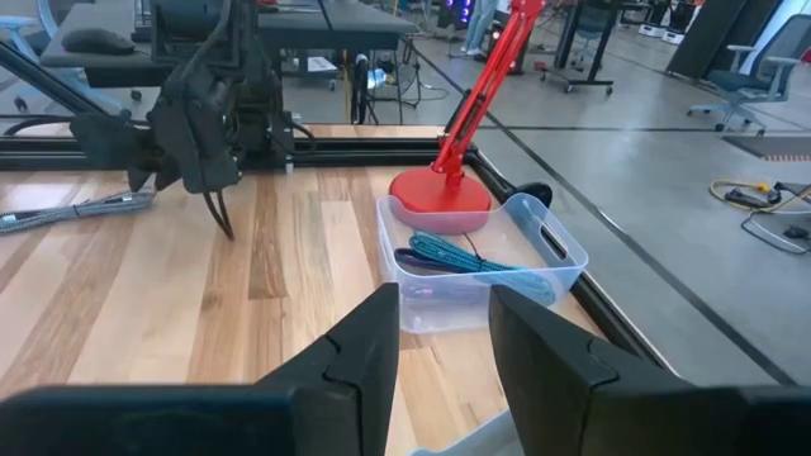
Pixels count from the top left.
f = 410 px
> fingertips to the pale grey plastic bin at x=522, y=240, forward component along the gripper's axis only? Use cm.
37.4 cm
> Test item: indicate whether the pale grey plastic bin at x=522, y=240 is located left or right of the gripper.
Right
